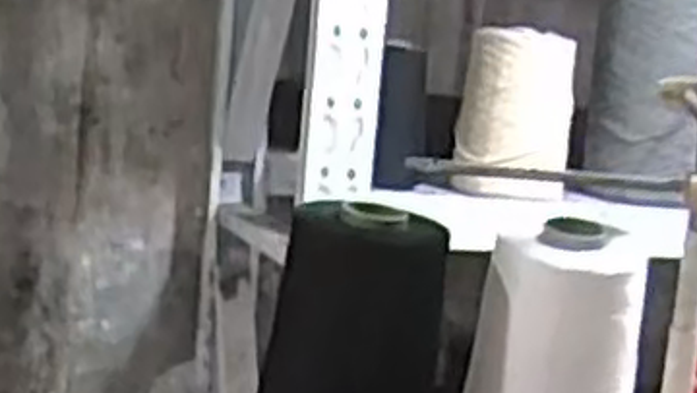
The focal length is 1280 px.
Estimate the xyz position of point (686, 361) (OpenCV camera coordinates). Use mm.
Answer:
(205, 100, 761)

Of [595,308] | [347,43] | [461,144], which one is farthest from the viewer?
[461,144]

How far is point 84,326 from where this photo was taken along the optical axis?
181.3cm

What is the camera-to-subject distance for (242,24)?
1682 mm

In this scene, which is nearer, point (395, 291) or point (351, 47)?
point (395, 291)

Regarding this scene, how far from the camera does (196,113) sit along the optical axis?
5.977ft

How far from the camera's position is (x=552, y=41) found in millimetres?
1442

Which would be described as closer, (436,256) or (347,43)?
(436,256)

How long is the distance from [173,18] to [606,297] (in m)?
1.209

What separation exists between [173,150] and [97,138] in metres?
0.105

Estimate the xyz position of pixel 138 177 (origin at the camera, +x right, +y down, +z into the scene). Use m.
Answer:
(-0.291, -0.026, 1.808)

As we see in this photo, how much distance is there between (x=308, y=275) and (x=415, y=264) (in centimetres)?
5.9

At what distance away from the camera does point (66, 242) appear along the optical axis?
1.787 meters

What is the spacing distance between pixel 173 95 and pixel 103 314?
1.056 feet

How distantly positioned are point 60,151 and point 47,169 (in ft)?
0.097

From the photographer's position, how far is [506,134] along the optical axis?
1.409 meters

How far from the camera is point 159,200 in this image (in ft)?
5.996

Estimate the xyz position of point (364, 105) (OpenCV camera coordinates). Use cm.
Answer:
(1.8, -9.5, 134.2)

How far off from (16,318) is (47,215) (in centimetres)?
14.8

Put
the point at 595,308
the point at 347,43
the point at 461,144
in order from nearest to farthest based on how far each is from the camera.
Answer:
the point at 595,308 → the point at 347,43 → the point at 461,144

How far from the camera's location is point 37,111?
5.698 ft

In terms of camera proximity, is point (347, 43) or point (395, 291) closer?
point (395, 291)

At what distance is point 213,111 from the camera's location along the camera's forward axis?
177.6 cm
